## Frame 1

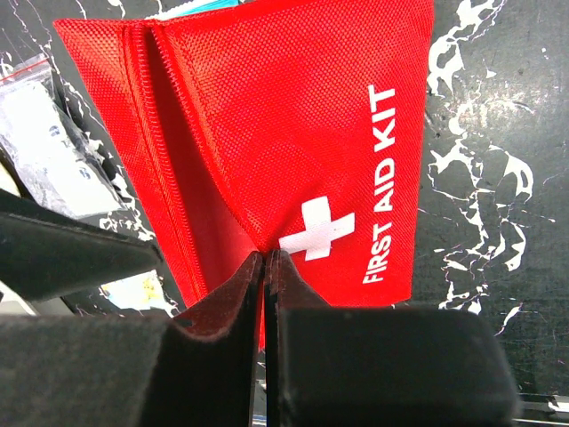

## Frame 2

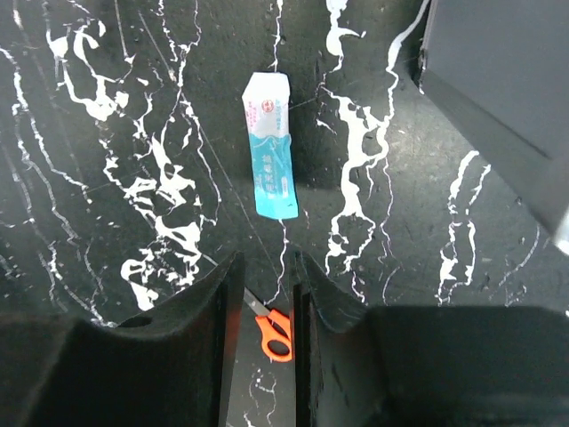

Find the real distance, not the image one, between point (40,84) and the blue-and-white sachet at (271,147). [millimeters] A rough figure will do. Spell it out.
one hundred twenty millimetres
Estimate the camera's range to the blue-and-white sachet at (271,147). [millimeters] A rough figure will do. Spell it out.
one hundred sixty-seven millimetres
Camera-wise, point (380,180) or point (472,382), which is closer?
point (472,382)
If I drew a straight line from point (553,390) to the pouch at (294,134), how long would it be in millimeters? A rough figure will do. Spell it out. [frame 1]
two hundred ninety-three millimetres
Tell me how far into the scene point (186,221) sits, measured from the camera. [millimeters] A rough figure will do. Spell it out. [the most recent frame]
two hundred five millimetres
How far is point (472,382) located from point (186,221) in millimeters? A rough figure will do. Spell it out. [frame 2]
one hundred ninety-one millimetres
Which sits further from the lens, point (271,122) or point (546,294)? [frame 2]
point (546,294)
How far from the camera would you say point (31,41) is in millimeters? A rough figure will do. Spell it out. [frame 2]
one hundred sixty-one millimetres
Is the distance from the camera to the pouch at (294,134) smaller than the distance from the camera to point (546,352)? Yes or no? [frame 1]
yes
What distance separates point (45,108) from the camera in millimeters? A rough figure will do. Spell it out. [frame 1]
two hundred fifty-two millimetres
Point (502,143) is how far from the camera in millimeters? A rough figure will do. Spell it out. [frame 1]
one hundred eighty-five millimetres
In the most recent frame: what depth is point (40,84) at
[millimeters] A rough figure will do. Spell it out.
one hundred seventy-two millimetres
